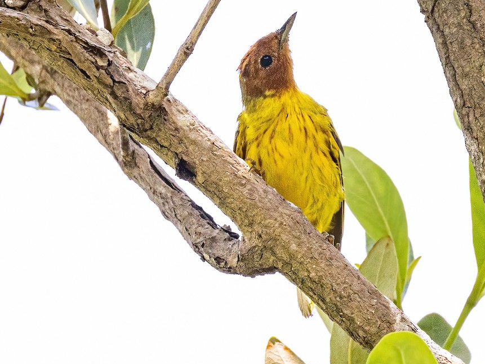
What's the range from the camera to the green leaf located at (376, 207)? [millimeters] 365 millimeters
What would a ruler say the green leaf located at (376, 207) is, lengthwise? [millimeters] 62 millimeters
